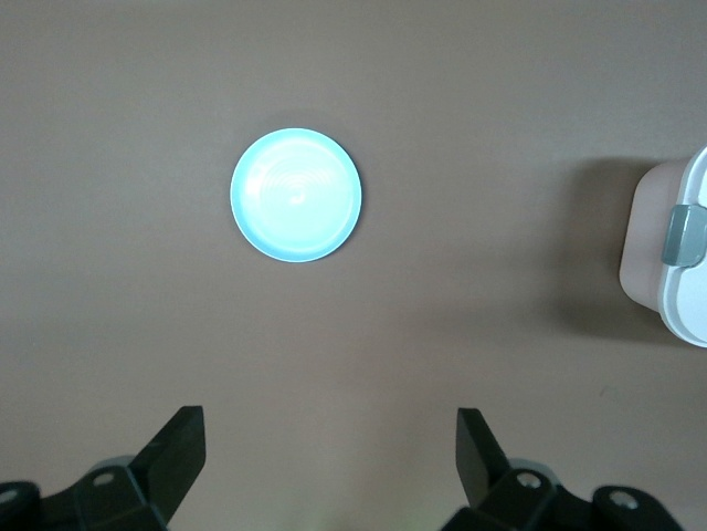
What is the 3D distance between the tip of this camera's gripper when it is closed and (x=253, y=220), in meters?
0.490

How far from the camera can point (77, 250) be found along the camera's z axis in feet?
2.104

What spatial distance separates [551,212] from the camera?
1.981ft

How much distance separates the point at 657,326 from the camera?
0.620 metres

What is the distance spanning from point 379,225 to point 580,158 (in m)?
0.294

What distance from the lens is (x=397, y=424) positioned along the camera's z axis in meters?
0.659

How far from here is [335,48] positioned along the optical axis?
585 mm

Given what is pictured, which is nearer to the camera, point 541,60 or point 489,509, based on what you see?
point 489,509

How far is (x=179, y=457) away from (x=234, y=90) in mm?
574

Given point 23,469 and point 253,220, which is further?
point 23,469

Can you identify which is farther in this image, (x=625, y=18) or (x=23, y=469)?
(x=23, y=469)

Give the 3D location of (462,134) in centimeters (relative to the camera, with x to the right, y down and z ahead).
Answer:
(14.6, -18.9, 59.4)

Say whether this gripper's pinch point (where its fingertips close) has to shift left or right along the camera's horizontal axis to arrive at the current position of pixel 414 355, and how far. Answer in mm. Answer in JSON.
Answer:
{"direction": "right", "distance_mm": 97}

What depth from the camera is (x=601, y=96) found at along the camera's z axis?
1.899 ft

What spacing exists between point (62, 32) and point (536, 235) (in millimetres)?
727

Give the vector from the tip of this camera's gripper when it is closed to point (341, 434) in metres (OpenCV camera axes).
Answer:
(-0.013, 0.193, 0.501)

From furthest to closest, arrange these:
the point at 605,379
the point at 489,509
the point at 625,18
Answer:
the point at 605,379, the point at 625,18, the point at 489,509

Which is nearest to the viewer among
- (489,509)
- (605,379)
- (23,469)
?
(489,509)

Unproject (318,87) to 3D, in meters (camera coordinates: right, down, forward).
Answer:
(-0.053, -0.253, 0.593)

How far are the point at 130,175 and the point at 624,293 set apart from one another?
73.9 cm

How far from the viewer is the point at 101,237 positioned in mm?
637

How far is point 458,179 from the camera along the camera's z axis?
23.73 inches

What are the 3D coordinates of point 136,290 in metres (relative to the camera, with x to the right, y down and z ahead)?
(-0.335, 0.031, 0.646)

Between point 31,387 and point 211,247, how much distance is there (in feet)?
1.244

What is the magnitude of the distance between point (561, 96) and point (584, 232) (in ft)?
0.626

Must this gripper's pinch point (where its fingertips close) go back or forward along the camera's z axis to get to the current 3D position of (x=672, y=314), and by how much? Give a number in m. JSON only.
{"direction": "forward", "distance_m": 0.306}

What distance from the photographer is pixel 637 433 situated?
0.645 m
